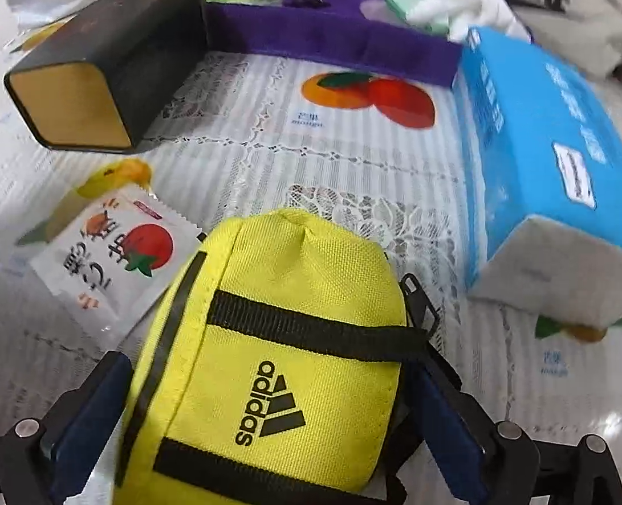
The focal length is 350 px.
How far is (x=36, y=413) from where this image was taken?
3.70 inches

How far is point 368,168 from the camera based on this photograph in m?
0.169

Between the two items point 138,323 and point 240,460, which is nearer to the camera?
point 240,460

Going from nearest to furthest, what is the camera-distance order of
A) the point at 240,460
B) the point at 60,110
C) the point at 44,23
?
the point at 240,460, the point at 60,110, the point at 44,23

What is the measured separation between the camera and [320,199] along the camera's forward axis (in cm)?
15.6

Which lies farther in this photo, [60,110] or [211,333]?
[60,110]

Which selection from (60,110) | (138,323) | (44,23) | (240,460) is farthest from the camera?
(44,23)

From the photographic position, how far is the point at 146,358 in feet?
0.300

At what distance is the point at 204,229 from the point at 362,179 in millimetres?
77

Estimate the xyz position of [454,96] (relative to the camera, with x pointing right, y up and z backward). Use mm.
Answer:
(99, 104, -206)

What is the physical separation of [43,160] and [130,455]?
7.23 inches

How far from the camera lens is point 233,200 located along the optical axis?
0.153m

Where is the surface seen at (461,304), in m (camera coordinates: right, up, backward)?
(0.062, -0.021, -0.133)

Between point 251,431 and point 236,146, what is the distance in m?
0.137

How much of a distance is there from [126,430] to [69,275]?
3.09 inches

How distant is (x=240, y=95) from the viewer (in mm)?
195

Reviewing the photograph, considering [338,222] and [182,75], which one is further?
[182,75]

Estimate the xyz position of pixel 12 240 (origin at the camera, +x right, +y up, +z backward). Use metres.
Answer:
(-0.152, 0.007, -0.132)

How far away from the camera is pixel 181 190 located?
0.507ft

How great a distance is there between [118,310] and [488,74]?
194mm

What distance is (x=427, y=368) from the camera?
0.311ft

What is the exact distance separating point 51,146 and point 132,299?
0.438 ft

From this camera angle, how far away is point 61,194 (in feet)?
0.494
